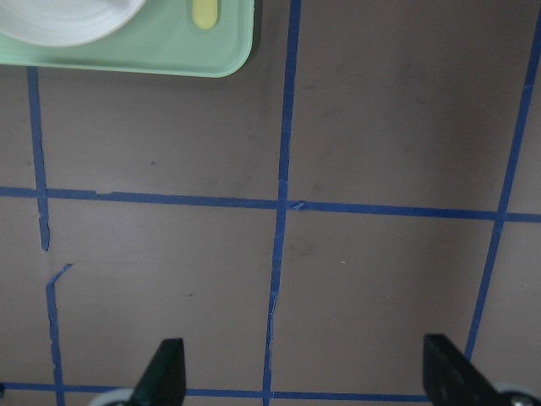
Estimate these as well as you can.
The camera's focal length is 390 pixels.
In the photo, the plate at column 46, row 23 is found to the left of the gripper.
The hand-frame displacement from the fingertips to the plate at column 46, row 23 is 21.4 cm to the left, 19.8 cm up and 20.5 cm forward.
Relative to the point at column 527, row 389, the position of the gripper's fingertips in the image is higher.
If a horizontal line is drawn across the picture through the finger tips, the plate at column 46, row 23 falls above it.
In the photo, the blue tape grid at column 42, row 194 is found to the left of the gripper.
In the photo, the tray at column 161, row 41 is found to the left of the gripper.
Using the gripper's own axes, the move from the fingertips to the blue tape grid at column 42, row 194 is 24.7 cm to the left, 4.3 cm up and 24.0 cm forward.
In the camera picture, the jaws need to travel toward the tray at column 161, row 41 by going up.
